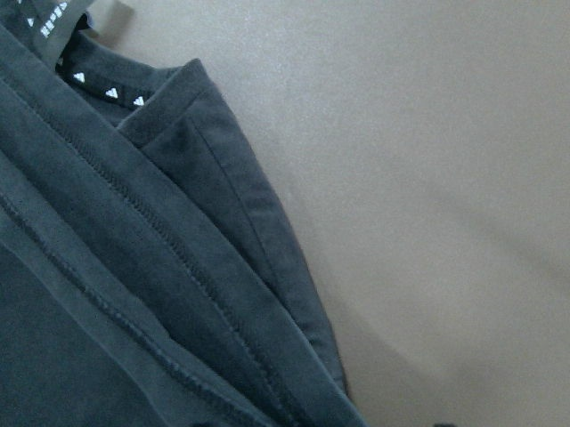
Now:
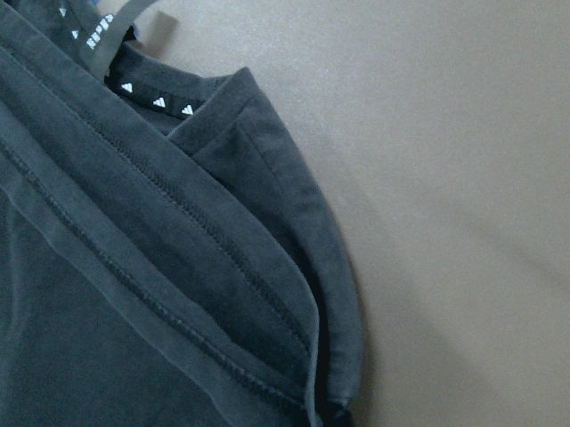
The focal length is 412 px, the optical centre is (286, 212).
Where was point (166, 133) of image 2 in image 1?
[115, 125]
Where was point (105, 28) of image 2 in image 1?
[59, 15]
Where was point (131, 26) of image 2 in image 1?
[84, 14]
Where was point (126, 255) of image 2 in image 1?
[69, 248]
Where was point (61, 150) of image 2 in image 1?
[9, 140]
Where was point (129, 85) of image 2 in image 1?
[81, 75]
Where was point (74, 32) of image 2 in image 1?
[30, 20]
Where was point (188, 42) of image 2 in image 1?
[143, 32]
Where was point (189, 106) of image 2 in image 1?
[140, 97]
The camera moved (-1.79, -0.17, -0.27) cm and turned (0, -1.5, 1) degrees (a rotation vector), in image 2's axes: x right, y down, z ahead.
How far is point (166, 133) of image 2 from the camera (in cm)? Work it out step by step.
Same point in image 1: (115, 125)
Lens distortion: small
With the camera's turn undone = (115, 125) rotated by (0, 1.5, -1) degrees = (126, 129)
Disparity in x = 126 - 166 = -40 px
Pixels from centre = 126 - 286 = -160 px
Depth = (focal length · move right - pixels from centre · move ahead) / disparity = (412 · (-1.79) - (-160) · (-0.27)) / (-40) = (-737.48 - 43.2) / (-40) = -780.68 / (-40) = 19.5 cm
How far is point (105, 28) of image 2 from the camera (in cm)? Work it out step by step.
Same point in image 1: (59, 15)
Lens distortion: small
With the camera's turn undone = (59, 15) rotated by (0, 1.5, -1) degrees = (70, 22)
Disparity in x = 70 - 105 = -35 px
Pixels from centre = 70 - 286 = -216 px
Depth = (focal length · move right - pixels from centre · move ahead) / disparity = (412 · (-1.79) - (-216) · (-0.27)) / (-35) = (-737.48 - 58.32) / (-35) = -795.8 / (-35) = 22.7 cm
